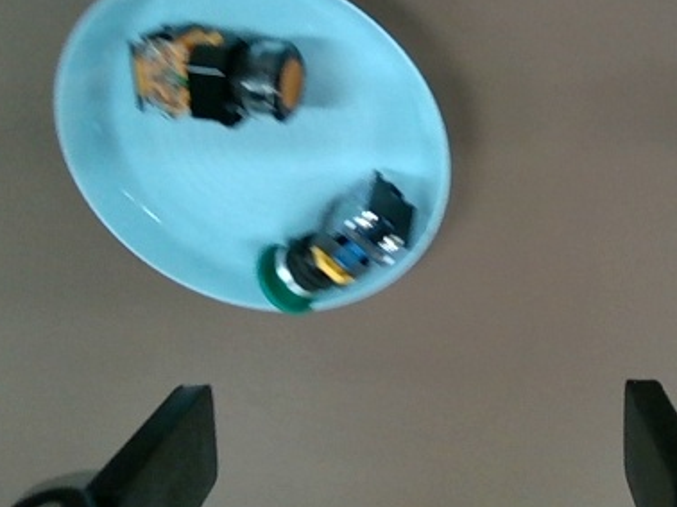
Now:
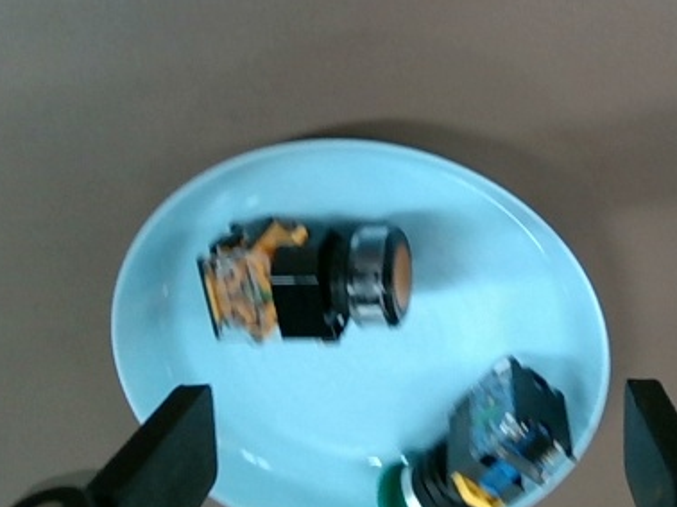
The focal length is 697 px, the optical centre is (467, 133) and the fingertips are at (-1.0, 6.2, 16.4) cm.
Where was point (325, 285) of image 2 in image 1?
[229, 79]
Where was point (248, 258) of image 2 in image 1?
[170, 49]
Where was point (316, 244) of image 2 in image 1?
[227, 47]
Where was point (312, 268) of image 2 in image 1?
[221, 64]
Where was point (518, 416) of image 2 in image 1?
[370, 209]
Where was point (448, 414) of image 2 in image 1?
[321, 211]
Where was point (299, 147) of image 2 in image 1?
out of view
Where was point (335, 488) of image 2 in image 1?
[223, 256]
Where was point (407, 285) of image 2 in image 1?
[297, 95]
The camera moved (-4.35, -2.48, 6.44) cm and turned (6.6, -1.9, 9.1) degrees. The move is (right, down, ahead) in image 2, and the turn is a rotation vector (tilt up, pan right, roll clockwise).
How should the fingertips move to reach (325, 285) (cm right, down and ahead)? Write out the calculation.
Match in image 1: (229, 79)
Lens distortion: small
Without the rotation = (229, 79) rotated by (-6.6, 1.9, -9.1) degrees = (255, 195)
Shift in y = 195 - 285 = -90 px
Pixels from centre = 195 - 133 = 62 px
Depth = (focal length × move down - pixels from centre × move ahead) / shift = (697 × (-2.48) - 62 × 6.44) / (-90) = (-1728.56 - 399.28) / (-90) = -2127.84 / (-90) = 23.6 cm
Right of the camera = (x - centre x) × depth / focal length = (325 - 467) × 23.6 / 697 = -4.8 cm
Down from the camera = (y - centre y) × depth / focal length = (285 - 133) × 23.6 / 697 = 5.1 cm
From the fingertips = (right, down, depth) - fingertips = (-4.8, 5.1, 23.6) - (-1.0, 6.2, 16.4) = (-3.8, -1.1, 7.2) cm
Would closing now pinch that exact spot? no
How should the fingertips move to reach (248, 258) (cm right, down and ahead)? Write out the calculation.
Match in image 1: (170, 49)
Lens distortion: small
Without the rotation = (170, 49) rotated by (-6.6, 1.9, -9.1) degrees = (195, 175)
Shift in y = 175 - 258 = -83 px
Pixels from centre = 175 - 133 = 42 px
Depth = (focal length × move down - pixels from centre × move ahead) / shift = (697 × (-2.48) - 42 × 6.44) / (-83) = (-1728.56 - 270.48) / (-83) = -1999.04 / (-83) = 24.1 cm
Right of the camera = (x - centre x) × depth / focal length = (248 - 467) × 24.1 / 697 = -7.6 cm
Down from the camera = (y - centre y) × depth / focal length = (258 - 133) × 24.1 / 697 = 4.3 cm
From the fingertips = (right, down, depth) - fingertips = (-7.6, 4.3, 24.1) - (-1.0, 6.2, 16.4) = (-6.6, -1.9, 7.7) cm
Would closing now pinch that exact spot? no
